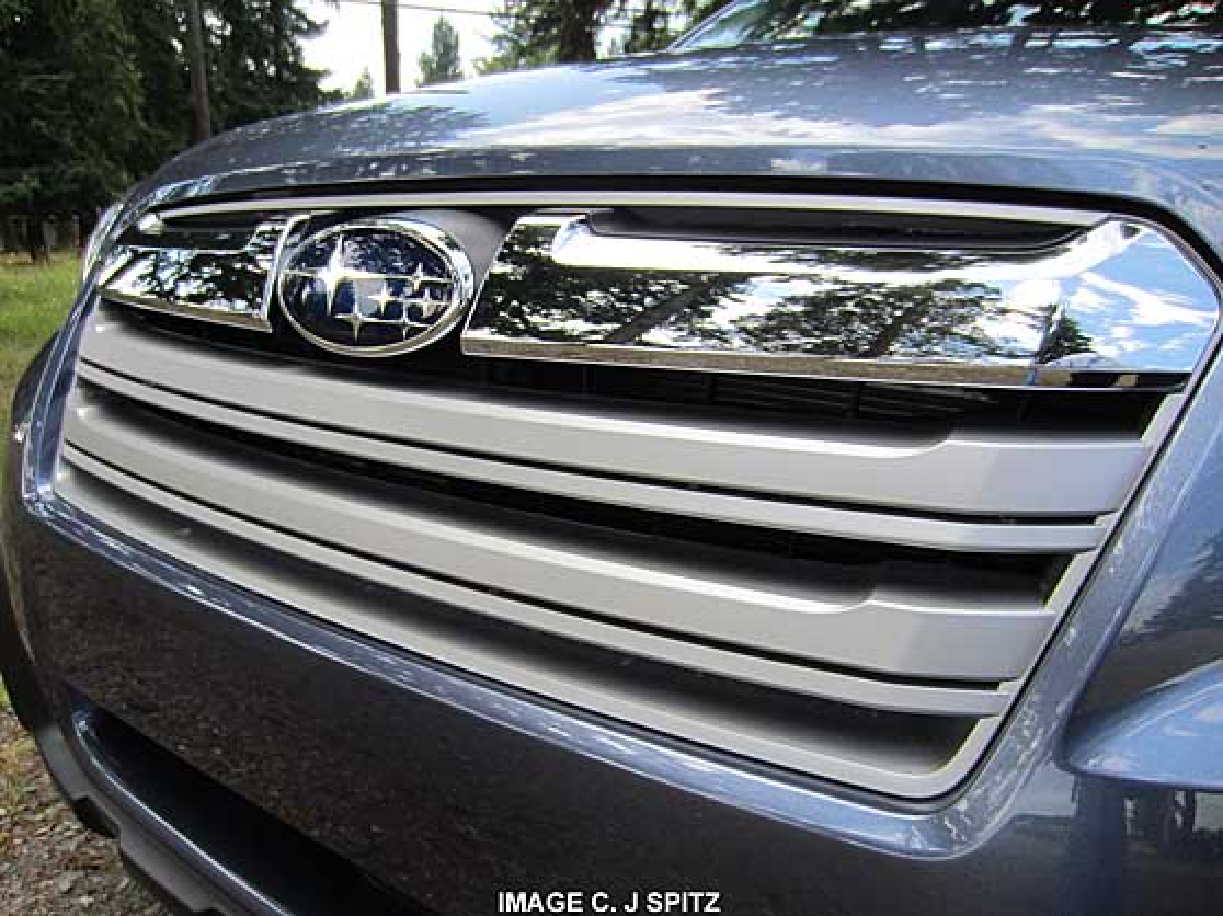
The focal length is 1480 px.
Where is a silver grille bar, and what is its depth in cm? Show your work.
Location: (660, 434)
Endpoints: (82, 356), (1125, 487)
Span in the image = sqrt((1125 - 82)^2 + (487 - 356)^2) = 1051 px
Real span ≈ 57.0 cm
Distance from the camera = focal length * real span / span in the image = 1480 * 57.0 / 1051 = 80.3 cm
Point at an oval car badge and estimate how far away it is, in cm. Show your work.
Location: (375, 285)
Endpoints: (279, 294), (474, 279)
Span in the image = sqrt((474 - 279)^2 + (294 - 279)^2) = 196 px
Real span ≈ 12.4 cm
Distance from the camera = focal length * real span / span in the image = 1480 * 12.4 / 196 = 93.6 cm
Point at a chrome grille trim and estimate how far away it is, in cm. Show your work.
Location: (645, 198)
Endpoints: (158, 211), (1099, 211)
Span in the image = 1099 - 158 = 941 px
Real span ≈ 54.5 cm
Distance from the camera = focal length * real span / span in the image = 1480 * 54.5 / 941 = 85.7 cm
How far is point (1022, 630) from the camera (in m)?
0.738
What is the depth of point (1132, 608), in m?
0.727
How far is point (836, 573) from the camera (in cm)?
80.0
